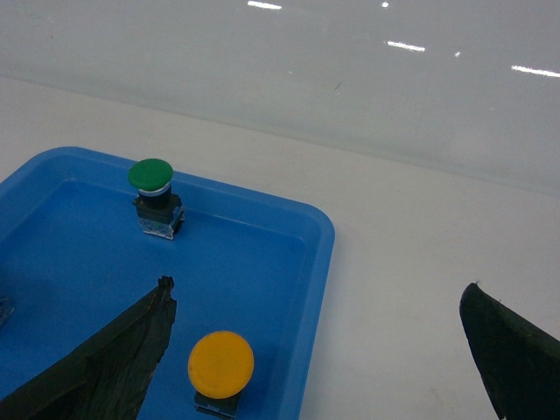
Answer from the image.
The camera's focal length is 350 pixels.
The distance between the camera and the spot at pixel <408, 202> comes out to 430 mm.
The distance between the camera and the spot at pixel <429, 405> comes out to 275 mm.
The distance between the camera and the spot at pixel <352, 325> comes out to 313 mm.
